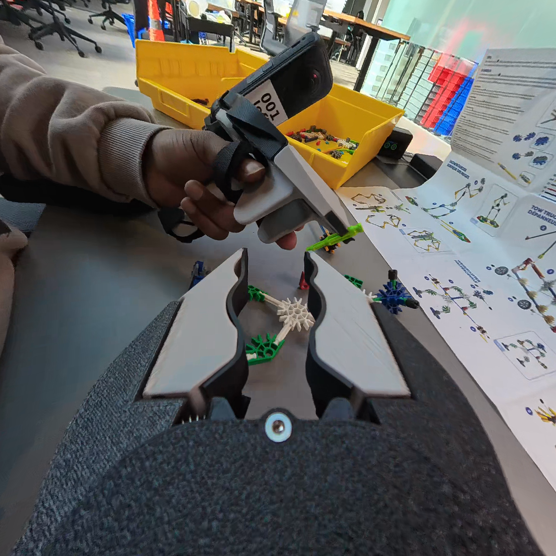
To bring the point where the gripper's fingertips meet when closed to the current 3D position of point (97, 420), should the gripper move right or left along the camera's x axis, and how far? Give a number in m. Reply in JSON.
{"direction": "left", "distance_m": 0.044}

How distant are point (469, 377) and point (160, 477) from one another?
0.290 meters

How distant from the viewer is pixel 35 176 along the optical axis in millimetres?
230

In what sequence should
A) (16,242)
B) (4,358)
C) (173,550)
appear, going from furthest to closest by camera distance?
(16,242) → (4,358) → (173,550)

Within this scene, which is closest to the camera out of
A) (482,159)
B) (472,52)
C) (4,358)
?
(4,358)

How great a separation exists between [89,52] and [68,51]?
21.6 cm

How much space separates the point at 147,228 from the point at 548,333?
50.3 cm

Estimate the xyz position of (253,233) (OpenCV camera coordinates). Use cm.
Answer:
(-3.2, -5.8, 30.5)

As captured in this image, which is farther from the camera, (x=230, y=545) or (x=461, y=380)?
(x=461, y=380)

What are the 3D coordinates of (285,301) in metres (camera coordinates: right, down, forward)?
(0.008, 0.025, 0.247)

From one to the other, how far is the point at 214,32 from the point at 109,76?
1397mm

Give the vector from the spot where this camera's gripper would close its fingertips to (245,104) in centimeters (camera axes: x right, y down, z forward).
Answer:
(-2.2, -10.1, 0.3)

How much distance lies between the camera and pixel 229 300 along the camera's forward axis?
95 mm

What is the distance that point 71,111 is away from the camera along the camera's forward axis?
0.648ft

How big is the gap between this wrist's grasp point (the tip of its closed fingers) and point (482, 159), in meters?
0.436

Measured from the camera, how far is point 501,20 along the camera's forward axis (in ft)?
9.708

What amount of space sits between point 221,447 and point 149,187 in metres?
0.225

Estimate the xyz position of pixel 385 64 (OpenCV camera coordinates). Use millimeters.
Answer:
(2038, -4041, 4420)

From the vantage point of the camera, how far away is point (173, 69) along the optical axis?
1.622 feet

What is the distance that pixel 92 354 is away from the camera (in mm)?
179

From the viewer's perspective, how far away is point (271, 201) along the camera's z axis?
0.154 meters

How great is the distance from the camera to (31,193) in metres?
0.252

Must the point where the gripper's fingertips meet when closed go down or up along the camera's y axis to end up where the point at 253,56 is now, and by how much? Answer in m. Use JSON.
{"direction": "up", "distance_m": 0.536}

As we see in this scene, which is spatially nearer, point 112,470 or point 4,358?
point 112,470

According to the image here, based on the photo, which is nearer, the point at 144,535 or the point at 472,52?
the point at 144,535

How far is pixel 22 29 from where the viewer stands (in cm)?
289.2

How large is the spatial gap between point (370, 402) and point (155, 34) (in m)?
2.913
